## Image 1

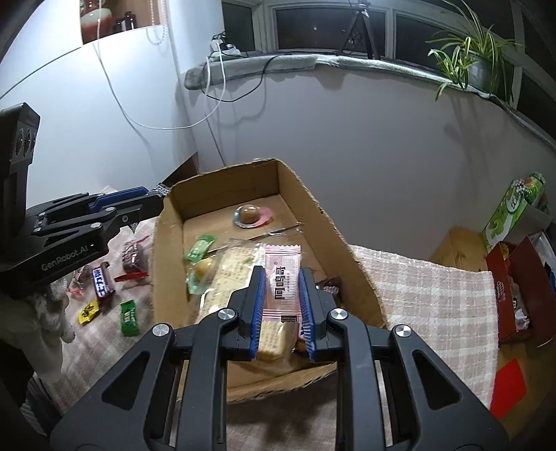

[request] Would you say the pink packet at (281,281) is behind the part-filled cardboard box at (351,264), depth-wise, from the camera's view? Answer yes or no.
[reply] no
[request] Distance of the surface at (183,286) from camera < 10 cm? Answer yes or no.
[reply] no
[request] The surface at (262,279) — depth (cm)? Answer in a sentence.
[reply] The camera is separated from the surface at (262,279) by 10.8 cm.
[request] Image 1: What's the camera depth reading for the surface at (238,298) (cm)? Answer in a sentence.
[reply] The z-distance from the camera to the surface at (238,298) is 9.1 cm.
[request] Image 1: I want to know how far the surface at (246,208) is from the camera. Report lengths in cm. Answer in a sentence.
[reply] Seen from the camera, the surface at (246,208) lies at a depth of 27.2 cm.
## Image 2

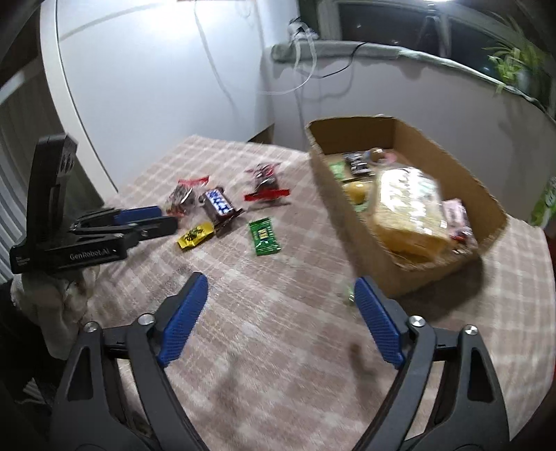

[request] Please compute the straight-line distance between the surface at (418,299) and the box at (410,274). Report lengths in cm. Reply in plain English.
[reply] Straight-line distance, the surface at (418,299) to the box at (410,274): 6.6 cm.
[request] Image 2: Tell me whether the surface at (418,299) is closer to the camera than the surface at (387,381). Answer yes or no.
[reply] no
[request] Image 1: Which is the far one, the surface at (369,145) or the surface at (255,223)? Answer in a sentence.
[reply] Comparing the surface at (255,223) and the surface at (369,145), the more distant object is the surface at (369,145).
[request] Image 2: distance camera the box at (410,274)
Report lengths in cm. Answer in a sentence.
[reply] The distance between the lens and the box at (410,274) is 11.7 cm.
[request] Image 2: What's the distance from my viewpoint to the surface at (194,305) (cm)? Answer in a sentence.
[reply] The depth of the surface at (194,305) is 9.2 cm.
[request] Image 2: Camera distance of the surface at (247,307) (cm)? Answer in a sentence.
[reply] Measured from the camera, the surface at (247,307) is 17.4 cm away.
